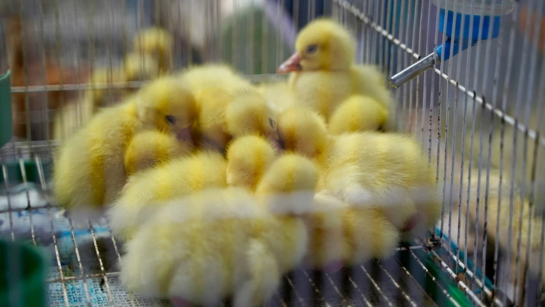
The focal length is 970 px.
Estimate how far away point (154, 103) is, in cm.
72.3
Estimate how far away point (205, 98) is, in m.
0.734
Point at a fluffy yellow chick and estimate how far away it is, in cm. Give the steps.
Location: (365, 167)
Edge pixels: (278, 121), (440, 209)
Size in pixels = sqrt((440 - 278)**2 + (209 - 121)**2) = 184 px
Physical size ~ 13.0 cm
Distance = focal length * physical size / size in pixels = 970 * 13.0 / 184 = 68.5 cm
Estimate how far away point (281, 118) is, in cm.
71.1
